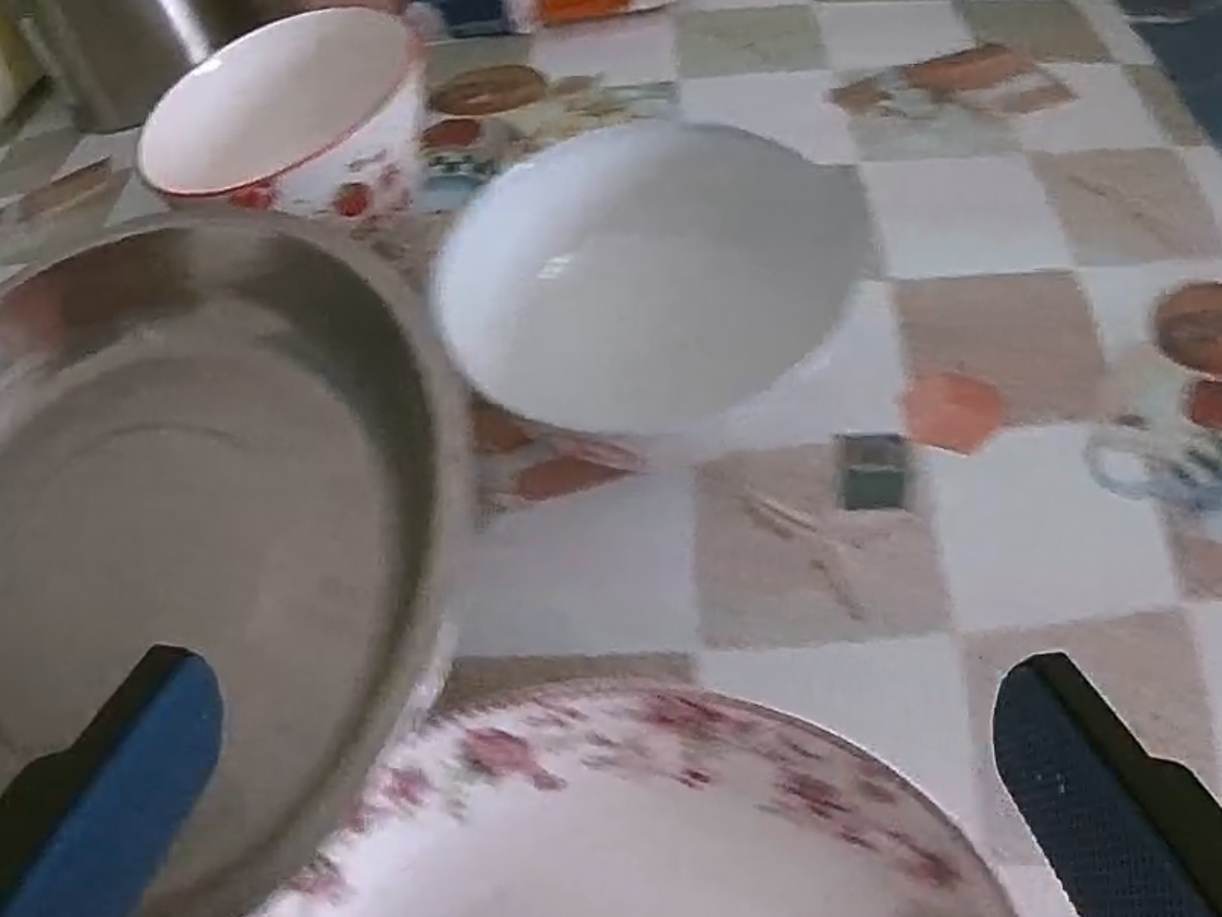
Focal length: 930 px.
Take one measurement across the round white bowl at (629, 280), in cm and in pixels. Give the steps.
True span ~ 11.3 cm
Edges: (431, 278), (858, 278)
Span in the image = 858 - 431 = 427 px
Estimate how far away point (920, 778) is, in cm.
19.9
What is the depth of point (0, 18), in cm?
43.8
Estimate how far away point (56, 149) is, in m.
0.457
